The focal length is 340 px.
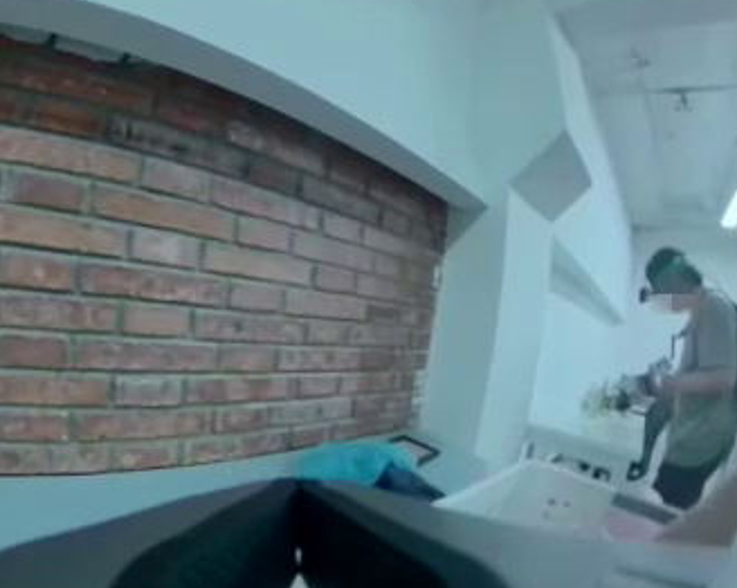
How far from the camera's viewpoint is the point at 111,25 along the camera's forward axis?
0.991 ft

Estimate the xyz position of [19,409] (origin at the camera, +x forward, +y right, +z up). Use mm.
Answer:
(307, -491, -165)

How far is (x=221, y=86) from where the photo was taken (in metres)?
0.523

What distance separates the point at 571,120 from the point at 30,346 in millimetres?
1330

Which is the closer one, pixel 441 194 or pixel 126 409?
pixel 126 409

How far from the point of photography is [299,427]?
69.5cm

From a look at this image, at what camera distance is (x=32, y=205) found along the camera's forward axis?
32.2 cm

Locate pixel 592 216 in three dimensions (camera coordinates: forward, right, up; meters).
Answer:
(2.084, 1.454, 0.502)

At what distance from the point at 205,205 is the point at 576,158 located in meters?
1.033

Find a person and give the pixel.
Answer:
(699, 373)

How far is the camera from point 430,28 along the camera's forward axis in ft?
2.512

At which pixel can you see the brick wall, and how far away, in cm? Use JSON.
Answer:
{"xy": [14, 245], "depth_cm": 30.6}

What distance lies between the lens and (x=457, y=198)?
94.9cm

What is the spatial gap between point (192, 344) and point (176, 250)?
0.163 m

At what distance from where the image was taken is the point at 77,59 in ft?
1.119

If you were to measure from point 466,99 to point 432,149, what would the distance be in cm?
27.3

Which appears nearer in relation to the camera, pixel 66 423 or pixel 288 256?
pixel 66 423

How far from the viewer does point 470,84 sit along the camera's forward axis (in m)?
0.916

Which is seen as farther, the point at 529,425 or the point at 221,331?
the point at 529,425
